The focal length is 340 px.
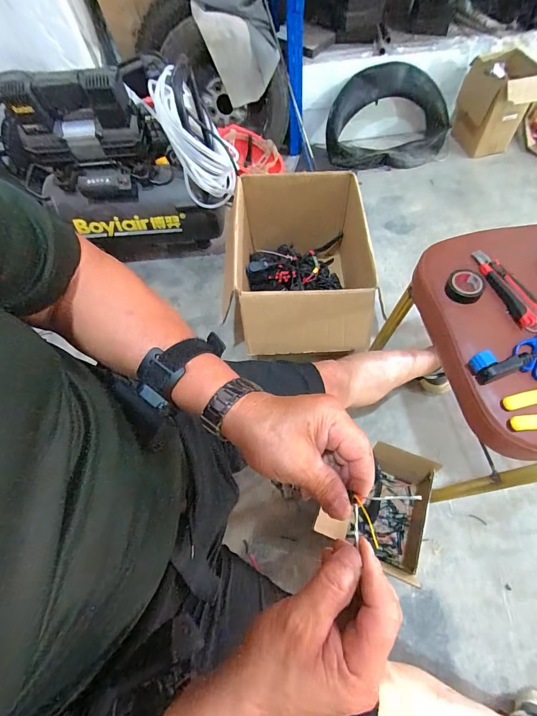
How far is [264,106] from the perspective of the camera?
1.190 metres

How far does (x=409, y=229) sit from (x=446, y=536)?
0.975 meters

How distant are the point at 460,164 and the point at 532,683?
1589 millimetres

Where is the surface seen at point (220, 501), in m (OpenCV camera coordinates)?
(-0.059, 0.186, 0.449)

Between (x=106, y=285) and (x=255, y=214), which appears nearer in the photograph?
(x=106, y=285)

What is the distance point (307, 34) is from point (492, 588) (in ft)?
5.722

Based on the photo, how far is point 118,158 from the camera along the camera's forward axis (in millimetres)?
888

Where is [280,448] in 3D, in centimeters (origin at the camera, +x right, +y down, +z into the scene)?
(1.1, 6.6, 24.9)

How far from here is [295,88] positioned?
4.075ft

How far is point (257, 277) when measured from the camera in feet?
3.059

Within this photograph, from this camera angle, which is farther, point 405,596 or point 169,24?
point 169,24

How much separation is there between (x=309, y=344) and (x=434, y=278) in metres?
0.306

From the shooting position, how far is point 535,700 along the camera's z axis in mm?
562

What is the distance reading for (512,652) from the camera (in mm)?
622

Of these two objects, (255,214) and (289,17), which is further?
(289,17)

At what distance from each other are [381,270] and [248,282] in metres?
0.455

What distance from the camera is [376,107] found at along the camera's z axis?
1.256 metres

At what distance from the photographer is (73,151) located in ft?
2.846

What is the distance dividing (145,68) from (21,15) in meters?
0.300

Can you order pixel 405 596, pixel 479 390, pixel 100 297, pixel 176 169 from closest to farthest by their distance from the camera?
pixel 100 297
pixel 479 390
pixel 405 596
pixel 176 169

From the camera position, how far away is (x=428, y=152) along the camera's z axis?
1.305 m

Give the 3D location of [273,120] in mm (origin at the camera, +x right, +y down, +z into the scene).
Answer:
(26, -845, 1209)

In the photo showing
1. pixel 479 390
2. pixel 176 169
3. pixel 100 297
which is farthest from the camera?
pixel 176 169
